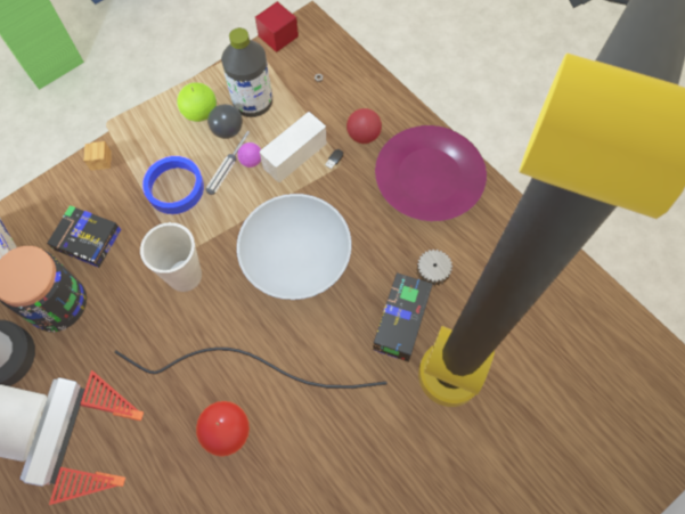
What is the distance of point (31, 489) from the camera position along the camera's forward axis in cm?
87.2

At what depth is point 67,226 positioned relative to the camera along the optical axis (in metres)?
0.991

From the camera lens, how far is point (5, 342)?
89.2cm

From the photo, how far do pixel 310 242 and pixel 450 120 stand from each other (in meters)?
1.349

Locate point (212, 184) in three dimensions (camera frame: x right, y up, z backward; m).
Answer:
(-0.205, 0.115, -1.029)

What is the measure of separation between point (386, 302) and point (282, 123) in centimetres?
36.8

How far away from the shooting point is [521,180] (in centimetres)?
212.3

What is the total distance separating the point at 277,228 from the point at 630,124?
0.735m

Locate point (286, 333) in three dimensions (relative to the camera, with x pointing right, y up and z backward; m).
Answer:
(-0.081, -0.110, -0.953)

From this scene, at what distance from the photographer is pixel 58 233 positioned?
98.6cm

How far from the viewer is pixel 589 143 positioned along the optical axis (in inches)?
12.25

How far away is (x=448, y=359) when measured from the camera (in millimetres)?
784

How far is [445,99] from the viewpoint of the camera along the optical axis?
2.246 meters

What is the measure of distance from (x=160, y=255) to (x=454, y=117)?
4.909 ft

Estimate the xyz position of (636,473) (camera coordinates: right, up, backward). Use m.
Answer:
(0.376, -0.277, -0.880)

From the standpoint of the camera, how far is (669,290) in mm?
1979
